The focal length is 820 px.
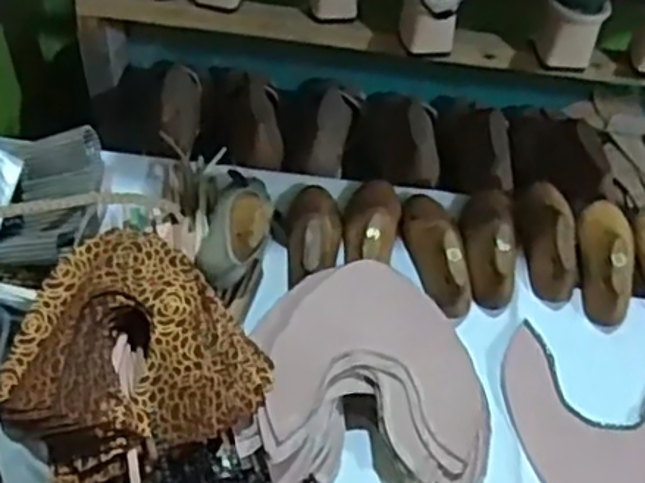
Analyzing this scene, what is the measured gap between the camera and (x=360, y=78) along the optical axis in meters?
1.136

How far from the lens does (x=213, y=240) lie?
71.4cm

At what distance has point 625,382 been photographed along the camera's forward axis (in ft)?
2.440

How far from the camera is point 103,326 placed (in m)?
0.642

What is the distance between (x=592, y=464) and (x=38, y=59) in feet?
3.361

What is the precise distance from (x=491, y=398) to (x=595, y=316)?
137mm

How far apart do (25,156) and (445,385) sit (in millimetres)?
432

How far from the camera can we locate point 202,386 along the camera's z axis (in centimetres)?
61.8

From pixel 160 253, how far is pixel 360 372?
0.190 meters

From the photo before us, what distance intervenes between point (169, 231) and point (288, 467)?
10.13 inches

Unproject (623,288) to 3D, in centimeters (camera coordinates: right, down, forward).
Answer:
(26.4, 4.2, 75.6)

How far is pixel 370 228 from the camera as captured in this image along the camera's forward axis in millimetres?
755

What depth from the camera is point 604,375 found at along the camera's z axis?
0.744 metres

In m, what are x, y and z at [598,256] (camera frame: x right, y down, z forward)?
(0.248, 0.013, 0.772)

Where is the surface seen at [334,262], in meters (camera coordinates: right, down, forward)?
(0.009, 0.019, 0.784)

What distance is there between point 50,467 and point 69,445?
2.5 cm

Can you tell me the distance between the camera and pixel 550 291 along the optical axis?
764mm

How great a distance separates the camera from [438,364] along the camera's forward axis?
671 mm
